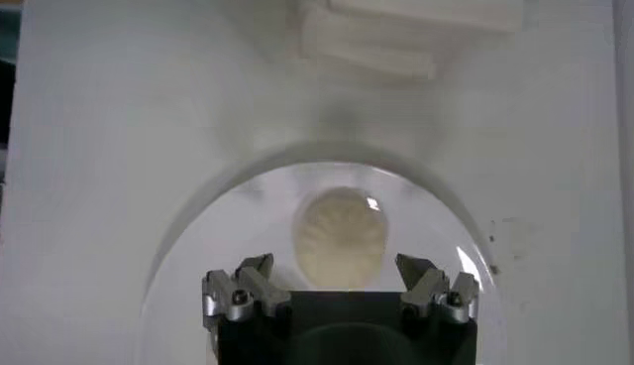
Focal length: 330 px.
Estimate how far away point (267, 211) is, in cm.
27.4
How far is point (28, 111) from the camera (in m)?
0.278
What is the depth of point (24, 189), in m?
0.272
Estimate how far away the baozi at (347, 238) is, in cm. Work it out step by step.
Real span ~ 8.3 cm
Edge pixels: (293, 238), (386, 238)
Apparent span = 386 - 293 = 93 px
Distance = focal length * real span / apparent span = 330 * 8.3 / 93 = 29.5 cm
